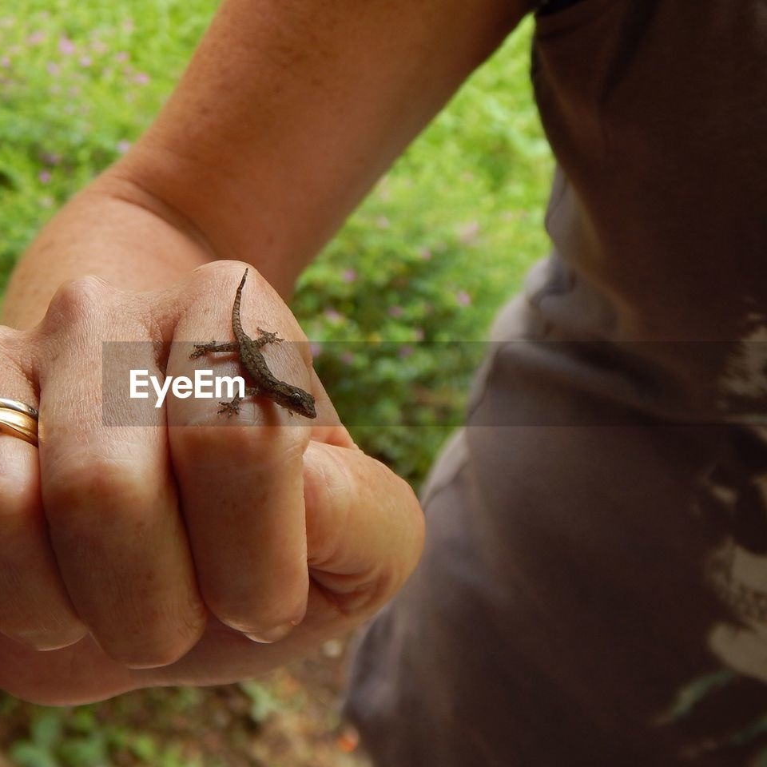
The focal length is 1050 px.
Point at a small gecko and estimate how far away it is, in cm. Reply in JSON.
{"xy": [256, 366], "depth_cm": 16.4}
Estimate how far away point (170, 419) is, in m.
0.17
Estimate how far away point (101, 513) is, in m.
0.16
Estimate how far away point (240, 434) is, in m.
0.16
